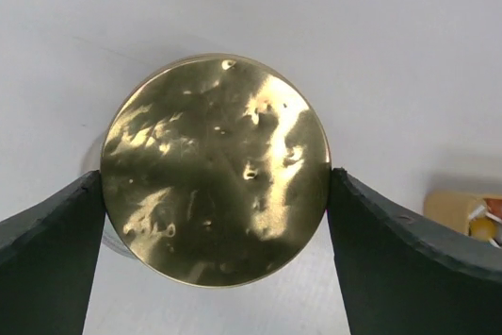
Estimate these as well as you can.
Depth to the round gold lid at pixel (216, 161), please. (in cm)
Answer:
13.8
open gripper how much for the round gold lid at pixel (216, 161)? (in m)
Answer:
0.079
